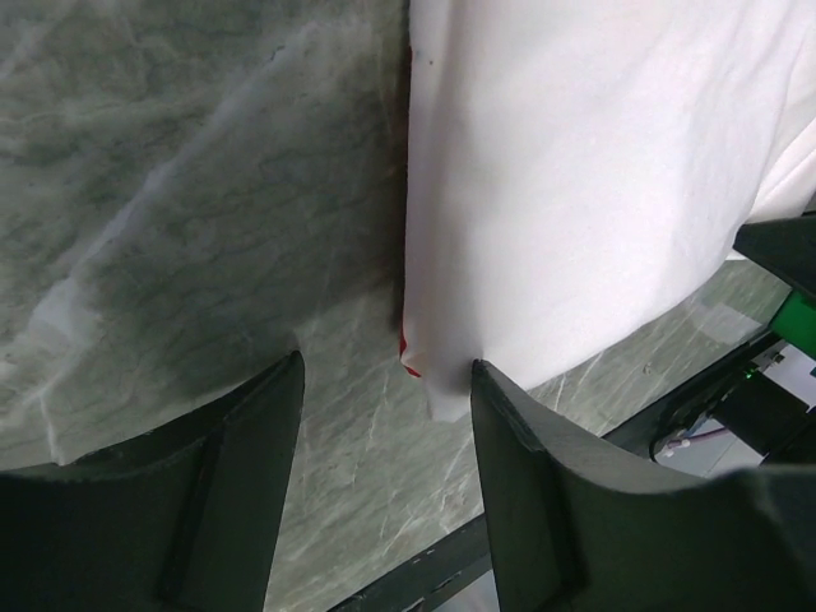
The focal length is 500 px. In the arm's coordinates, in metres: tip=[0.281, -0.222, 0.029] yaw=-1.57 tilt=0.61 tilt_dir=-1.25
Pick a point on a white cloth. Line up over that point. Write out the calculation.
White cloth: pixel (599, 140)
Going straight down, the gripper lands at: (355, 331)
Error right in the image ≈ 0.066 m
Error up in the image ≈ 0.058 m
Image right, in the arm's axes = (cos(yaw), sin(yaw)) = (cos(-1.57), sin(-1.57)) = (0.001, -1.000)
Image up, in the arm's axes = (-sin(yaw), cos(yaw)) = (1.000, 0.001)
Move = error right * image right + error up * image up = 0.066 * (0.001, -1.000) + 0.058 * (1.000, 0.001) = (0.058, -0.066) m
Target = tip + move = (0.281, -0.222) + (0.058, -0.066) = (0.339, -0.288) m
Distance to move = sqrt(0.058^2 + (-0.066)^2) = 0.088 m
Already lined up (within 0.02 m)? 0.088 >= 0.02, so no
